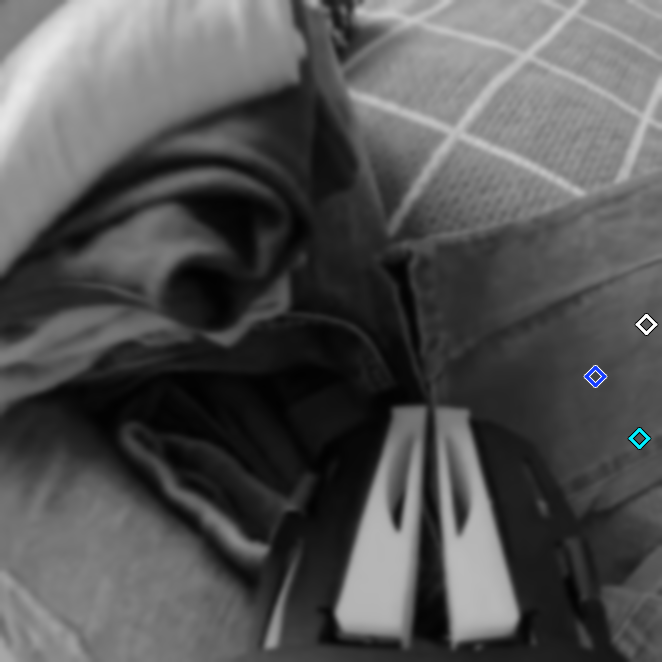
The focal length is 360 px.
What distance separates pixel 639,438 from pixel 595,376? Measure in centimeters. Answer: Pixel 639,438 and pixel 595,376 sit about 9.2cm from each other.
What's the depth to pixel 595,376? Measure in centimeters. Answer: Along the camera's viewing axis, pixel 595,376 is 31.3cm out.
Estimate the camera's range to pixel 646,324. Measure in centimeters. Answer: The distance between the lens and pixel 646,324 is 31.2cm.
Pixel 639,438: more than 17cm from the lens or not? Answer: yep
